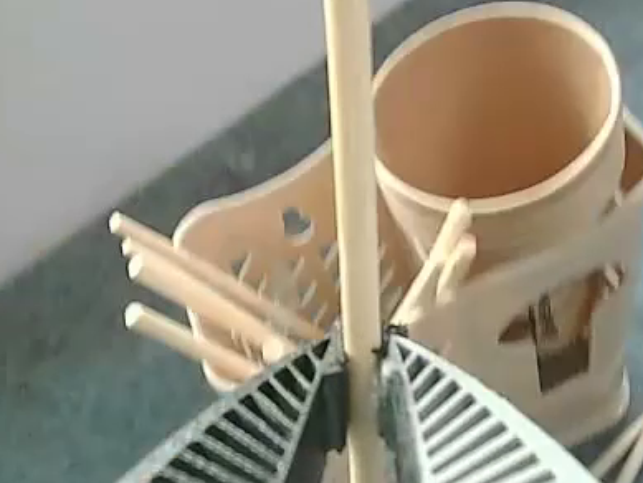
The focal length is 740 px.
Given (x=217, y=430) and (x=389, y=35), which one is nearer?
(x=217, y=430)

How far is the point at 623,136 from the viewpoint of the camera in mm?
211

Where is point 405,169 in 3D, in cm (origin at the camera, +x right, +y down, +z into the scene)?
(2.9, -2.5, 25.7)

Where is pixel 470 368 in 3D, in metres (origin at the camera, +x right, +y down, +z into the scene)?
(0.050, 0.043, 0.249)

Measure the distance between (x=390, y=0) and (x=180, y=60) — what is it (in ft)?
0.547

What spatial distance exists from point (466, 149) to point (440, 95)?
0.093 feet

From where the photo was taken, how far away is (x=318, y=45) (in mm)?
535

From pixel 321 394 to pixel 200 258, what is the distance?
0.153 metres

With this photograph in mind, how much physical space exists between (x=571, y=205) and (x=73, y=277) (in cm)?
36.5

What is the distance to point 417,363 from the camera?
12.2 centimetres

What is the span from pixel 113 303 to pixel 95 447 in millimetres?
92

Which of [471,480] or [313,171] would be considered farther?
[313,171]

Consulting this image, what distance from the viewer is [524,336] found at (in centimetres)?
25.1

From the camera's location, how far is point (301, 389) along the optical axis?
11.9cm

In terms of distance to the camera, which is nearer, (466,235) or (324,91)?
(466,235)

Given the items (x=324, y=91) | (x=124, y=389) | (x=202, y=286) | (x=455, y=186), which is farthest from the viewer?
(x=324, y=91)

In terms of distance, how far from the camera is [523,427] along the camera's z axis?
10.0 centimetres

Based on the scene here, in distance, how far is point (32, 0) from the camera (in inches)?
16.09

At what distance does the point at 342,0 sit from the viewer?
0.103 metres

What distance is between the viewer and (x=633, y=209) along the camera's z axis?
8.57 inches

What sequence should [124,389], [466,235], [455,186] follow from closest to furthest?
[466,235] → [455,186] → [124,389]

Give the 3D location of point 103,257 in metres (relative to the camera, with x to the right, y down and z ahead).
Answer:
(-0.139, 0.010, 0.490)

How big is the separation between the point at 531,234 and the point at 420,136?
0.227ft
